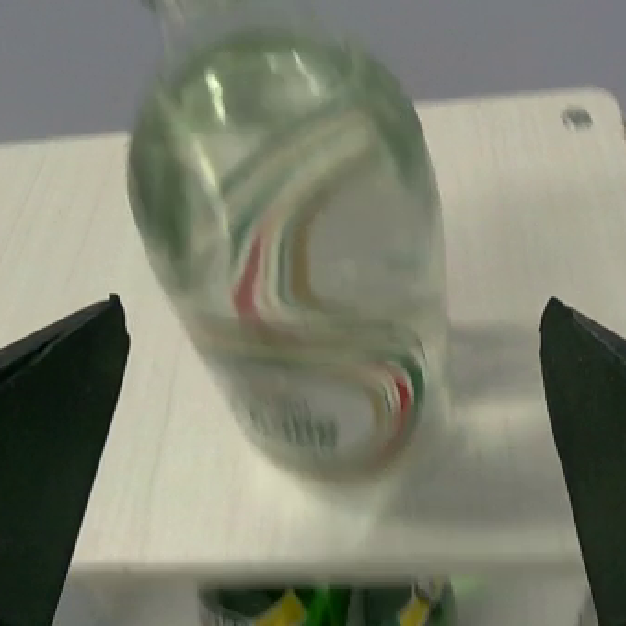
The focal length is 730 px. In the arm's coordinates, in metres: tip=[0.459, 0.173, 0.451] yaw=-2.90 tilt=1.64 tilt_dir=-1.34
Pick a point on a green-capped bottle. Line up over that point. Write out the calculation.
Green-capped bottle: pixel (286, 197)
Going straight down, the gripper lands at: (329, 321)
Error right in the image ≈ -0.003 m
Error up in the image ≈ 0.008 m
Image right, in the arm's axes = (cos(yaw), sin(yaw)) = (cos(-2.90), sin(-2.90)) = (-0.971, -0.239)
Image up, in the arm's axes = (-sin(yaw), cos(yaw)) = (0.239, -0.971)
Move = error right × image right + error up × image up = -0.003 × (-0.971, -0.239) + 0.008 × (0.239, -0.971) = (0.005, -0.007) m
Target = tip + move = (0.459, 0.173) + (0.005, -0.007) = (0.464, 0.166) m
Distance to move = √(0.005² + (-0.007)²) = 0.009 m
Lined up already (within 0.02 m)? 0.009 < 0.02, so yes
